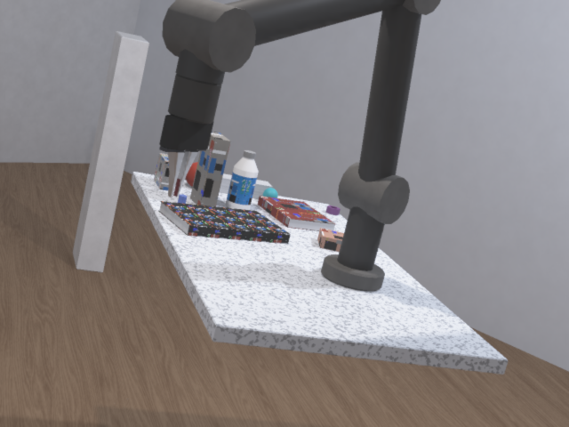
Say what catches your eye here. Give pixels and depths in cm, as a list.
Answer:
- box (162, 172): 240.3 cm

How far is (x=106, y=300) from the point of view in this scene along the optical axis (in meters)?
4.037

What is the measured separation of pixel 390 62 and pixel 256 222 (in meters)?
0.538

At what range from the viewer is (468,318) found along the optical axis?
4879mm

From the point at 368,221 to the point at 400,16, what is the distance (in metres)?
0.406

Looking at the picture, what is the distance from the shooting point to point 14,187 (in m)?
5.398

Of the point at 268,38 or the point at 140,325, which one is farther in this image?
the point at 140,325

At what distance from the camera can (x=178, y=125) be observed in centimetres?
149.4

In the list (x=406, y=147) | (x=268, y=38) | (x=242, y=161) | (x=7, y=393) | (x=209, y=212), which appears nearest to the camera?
(x=268, y=38)

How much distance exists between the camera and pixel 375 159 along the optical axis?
6.288 ft

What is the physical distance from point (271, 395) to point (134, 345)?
1.819ft

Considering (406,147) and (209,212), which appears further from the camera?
(406,147)

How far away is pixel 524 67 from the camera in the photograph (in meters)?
4.653

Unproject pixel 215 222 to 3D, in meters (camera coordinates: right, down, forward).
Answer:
(-0.149, 0.020, 2.120)

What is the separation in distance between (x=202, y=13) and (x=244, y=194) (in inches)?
37.37

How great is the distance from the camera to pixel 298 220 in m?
2.339

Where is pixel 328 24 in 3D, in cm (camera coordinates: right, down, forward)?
(7.5, -32.1, 166.8)

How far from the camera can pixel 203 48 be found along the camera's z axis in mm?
1453
